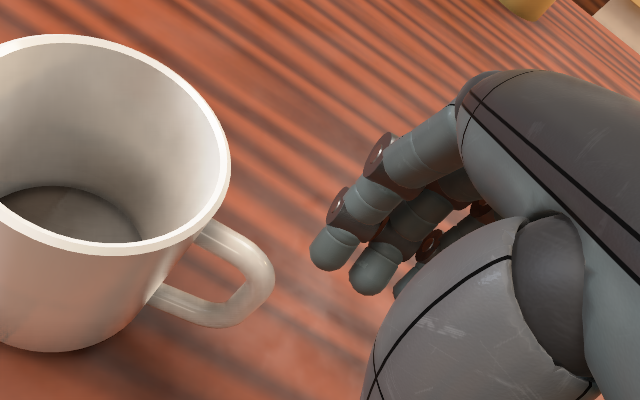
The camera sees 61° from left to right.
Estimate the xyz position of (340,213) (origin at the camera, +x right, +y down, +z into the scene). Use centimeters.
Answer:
(0.8, 0.5, 20.6)

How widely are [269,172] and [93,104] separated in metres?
0.134

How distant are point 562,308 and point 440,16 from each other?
0.546 m

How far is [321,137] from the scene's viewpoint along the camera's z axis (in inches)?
14.74

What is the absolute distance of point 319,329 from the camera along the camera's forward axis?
29.0cm

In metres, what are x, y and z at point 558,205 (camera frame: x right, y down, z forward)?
(0.039, 0.001, 0.088)

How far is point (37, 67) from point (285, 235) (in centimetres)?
16.2

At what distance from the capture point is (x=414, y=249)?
8.69 inches

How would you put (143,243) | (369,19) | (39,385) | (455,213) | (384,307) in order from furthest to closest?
1. (369,19)
2. (455,213)
3. (384,307)
4. (39,385)
5. (143,243)

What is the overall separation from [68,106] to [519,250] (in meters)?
0.185

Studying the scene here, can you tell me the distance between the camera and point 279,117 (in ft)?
1.192

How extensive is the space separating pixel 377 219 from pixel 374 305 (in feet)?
0.418

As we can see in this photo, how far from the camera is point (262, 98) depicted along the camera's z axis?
365 millimetres

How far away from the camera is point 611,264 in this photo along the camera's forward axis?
2.86 inches

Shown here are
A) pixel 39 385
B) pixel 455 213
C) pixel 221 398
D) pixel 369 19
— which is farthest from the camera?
pixel 369 19

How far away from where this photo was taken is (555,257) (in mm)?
82

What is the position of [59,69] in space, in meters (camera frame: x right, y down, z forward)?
(-0.093, -0.047, 0.194)

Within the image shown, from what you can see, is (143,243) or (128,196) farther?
(128,196)

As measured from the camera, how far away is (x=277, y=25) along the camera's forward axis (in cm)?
41.8

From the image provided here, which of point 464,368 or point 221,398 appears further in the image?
point 221,398

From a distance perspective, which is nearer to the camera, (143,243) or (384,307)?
(143,243)

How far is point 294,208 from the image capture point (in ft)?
1.073

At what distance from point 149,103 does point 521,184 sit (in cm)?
15.7
